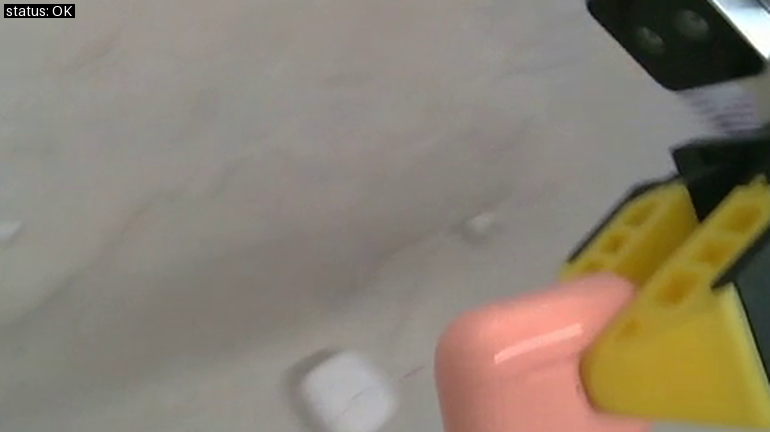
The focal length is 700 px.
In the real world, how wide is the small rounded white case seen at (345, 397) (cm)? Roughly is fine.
5 cm

